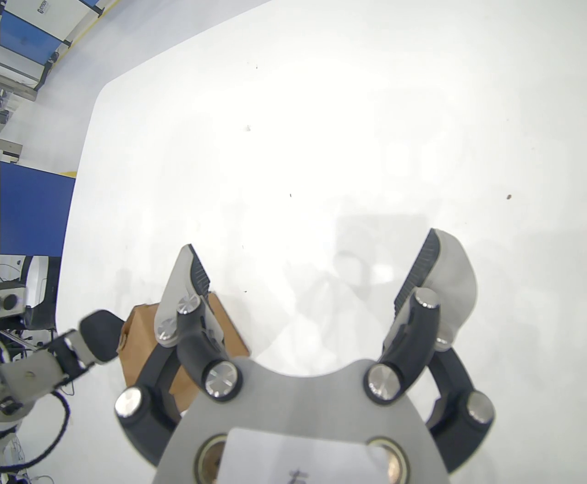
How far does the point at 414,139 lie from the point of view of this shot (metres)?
0.176 metres
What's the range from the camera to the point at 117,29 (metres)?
2.333 metres
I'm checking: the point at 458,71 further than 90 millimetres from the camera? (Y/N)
Y
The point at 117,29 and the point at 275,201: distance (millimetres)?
3921 millimetres
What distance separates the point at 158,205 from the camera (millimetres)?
315 millimetres
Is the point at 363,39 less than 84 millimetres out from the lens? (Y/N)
N
